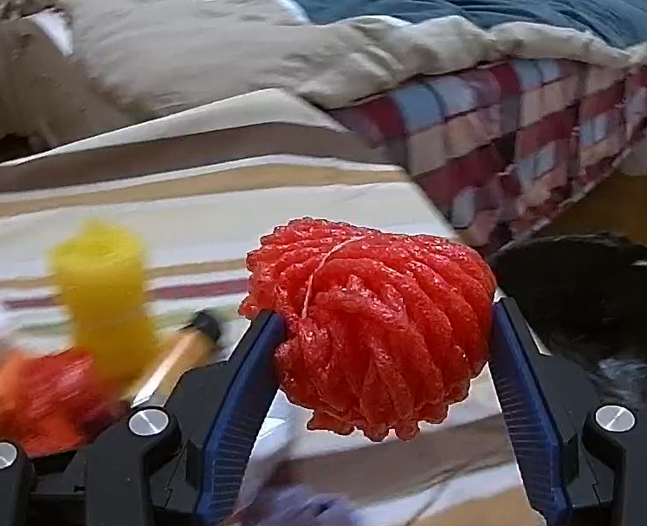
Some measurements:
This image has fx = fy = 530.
Between point <234, 235> and point <257, 335>, the lens is nearest to point <257, 335>.
Point <94, 295> appears at a camera distance of 0.238 metres.
Relative to point <401, 83>, point <10, 23> is further back by 0.645 metres.
From the lens, point <433, 221> is about 0.368 metres away.
Point <538, 218> has a depth from the camera of 0.967 metres.
